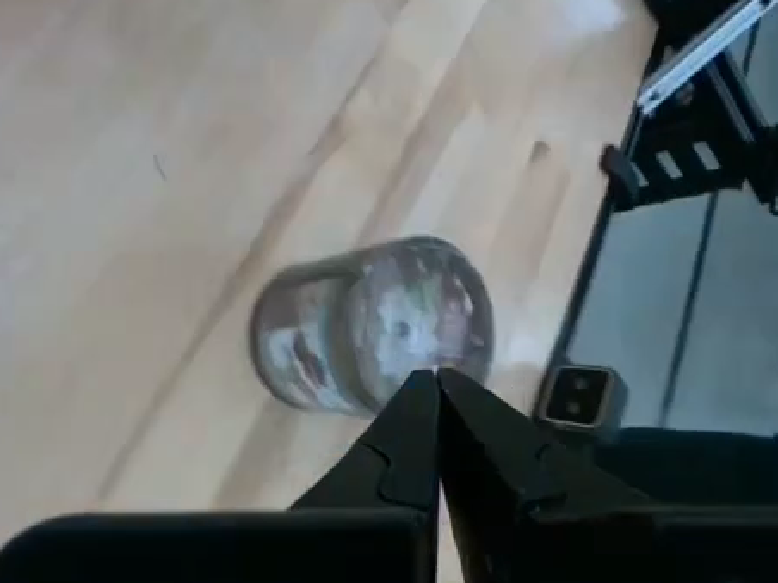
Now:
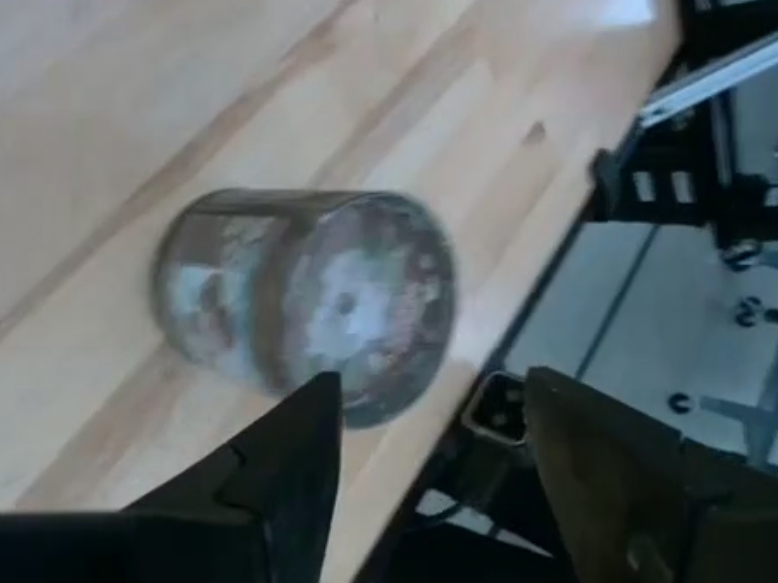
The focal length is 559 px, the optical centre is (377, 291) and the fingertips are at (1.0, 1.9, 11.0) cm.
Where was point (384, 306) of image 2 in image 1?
[433, 325]
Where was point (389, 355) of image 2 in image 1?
[448, 362]
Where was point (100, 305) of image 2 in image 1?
[218, 379]
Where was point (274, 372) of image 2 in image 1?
[362, 395]
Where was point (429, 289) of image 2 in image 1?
[467, 304]
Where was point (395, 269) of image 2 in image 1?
[433, 294]
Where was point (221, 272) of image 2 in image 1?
[302, 329]
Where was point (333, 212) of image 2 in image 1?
[373, 262]
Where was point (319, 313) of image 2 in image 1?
[383, 341]
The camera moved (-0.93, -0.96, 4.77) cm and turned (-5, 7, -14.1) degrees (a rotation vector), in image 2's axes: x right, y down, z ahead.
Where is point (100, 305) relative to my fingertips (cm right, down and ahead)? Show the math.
Same point in image 1: (218, 379)
Lens distortion: small
Without the rotation = (218, 379) rotated by (5, -7, 14.1) degrees = (132, 281)
Disparity in x = 132 − 100 = 32 px
Pixels from centre = 132 − 377 = -245 px
Depth = (focal length × move right − pixels from centre × move ahead) ÷ disparity = (559 × (-0.93) − (-245) × 4.77) ÷ 32 = (-519.87 − (-1168.65)) ÷ 32 = 648.78 ÷ 32 = 20.3 cm
Right of the camera = (x − centre x) × depth ÷ focal length = (100 − 377) × 20.3 ÷ 559 = -10.1 cm
Down from the camera = (y − centre y) × depth ÷ focal length = (305 − 291) × 20.3 ÷ 559 = 0.5 cm
Offset = (right, down, depth) − fingertips = (-10.1, 0.5, 20.3) − (1.0, 1.9, 11.0) = (-11.1, -1.4, 9.3) cm
Would the fingertips close on that exact spot? no
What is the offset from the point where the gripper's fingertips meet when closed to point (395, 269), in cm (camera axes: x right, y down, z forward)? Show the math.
Same point in image 1: (433, 294)
Lens distortion: small
Without the rotation = (433, 294) rotated by (5, -7, 14.1) degrees = (369, 251)
Disparity in x = 369 − 395 = -26 px
Pixels from centre = 369 − 377 = -8 px
Depth = (focal length × move right − pixels from centre × move ahead) ÷ disparity = (559 × (-0.93) − (-8) × 4.77) ÷ (-26) = (-519.87 − (-38.16)) ÷ (-26) = -481.71 ÷ (-26) = 18.5 cm
Right of the camera = (x − centre x) × depth ÷ focal length = (395 − 377) × 18.5 ÷ 559 = 0.6 cm
Down from the camera = (y − centre y) × depth ÷ focal length = (269 − 291) × 18.5 ÷ 559 = -0.7 cm
Offset = (right, down, depth) − fingertips = (0.6, -0.7, 18.5) − (1.0, 1.9, 11.0) = (-0.4, -2.6, 7.5) cm
Would the fingertips close on that exact spot? no
